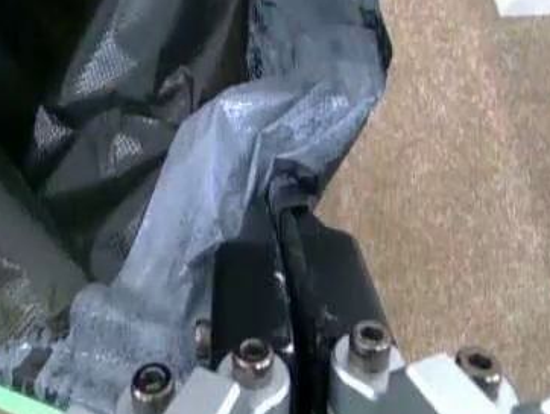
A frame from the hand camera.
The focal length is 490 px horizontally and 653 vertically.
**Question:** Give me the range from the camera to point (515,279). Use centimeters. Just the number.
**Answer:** 44.2

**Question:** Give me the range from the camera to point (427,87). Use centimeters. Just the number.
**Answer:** 51.1

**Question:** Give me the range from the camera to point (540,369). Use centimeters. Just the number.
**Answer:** 41.3

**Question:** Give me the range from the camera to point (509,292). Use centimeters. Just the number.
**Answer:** 43.6

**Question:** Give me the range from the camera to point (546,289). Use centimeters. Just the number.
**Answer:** 44.0

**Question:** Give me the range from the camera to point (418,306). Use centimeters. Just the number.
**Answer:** 42.6

